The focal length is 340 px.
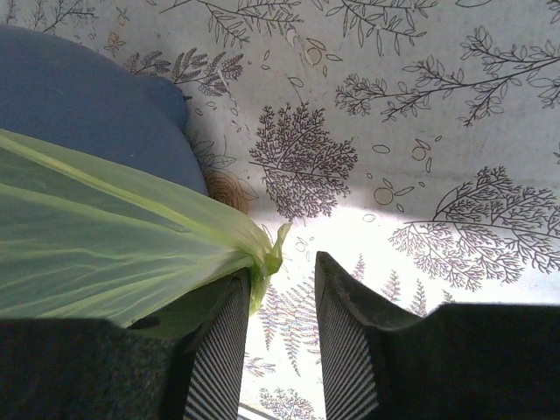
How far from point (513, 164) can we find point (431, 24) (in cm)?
6.4

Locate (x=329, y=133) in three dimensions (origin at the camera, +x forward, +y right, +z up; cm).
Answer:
(16.2, 2.3, 3.9)

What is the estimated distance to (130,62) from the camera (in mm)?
202

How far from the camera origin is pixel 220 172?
19.9cm

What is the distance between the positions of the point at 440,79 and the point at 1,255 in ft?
0.54

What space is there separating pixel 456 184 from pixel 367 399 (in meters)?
0.11

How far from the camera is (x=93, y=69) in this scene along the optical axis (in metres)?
0.14

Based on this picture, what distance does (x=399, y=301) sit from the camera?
0.578 feet

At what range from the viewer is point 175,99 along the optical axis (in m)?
0.18

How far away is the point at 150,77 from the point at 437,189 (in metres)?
0.16

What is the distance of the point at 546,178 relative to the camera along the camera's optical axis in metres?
0.13

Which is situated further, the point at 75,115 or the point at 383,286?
the point at 383,286

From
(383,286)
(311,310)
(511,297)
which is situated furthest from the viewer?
(311,310)

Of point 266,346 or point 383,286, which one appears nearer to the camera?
point 383,286

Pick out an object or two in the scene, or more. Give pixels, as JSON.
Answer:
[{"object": "bag", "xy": [105, 254]}]

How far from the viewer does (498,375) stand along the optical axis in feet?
0.10

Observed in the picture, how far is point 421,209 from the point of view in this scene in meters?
0.16

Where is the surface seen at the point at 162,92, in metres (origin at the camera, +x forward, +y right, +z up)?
(0.178, -0.063, 0.065)
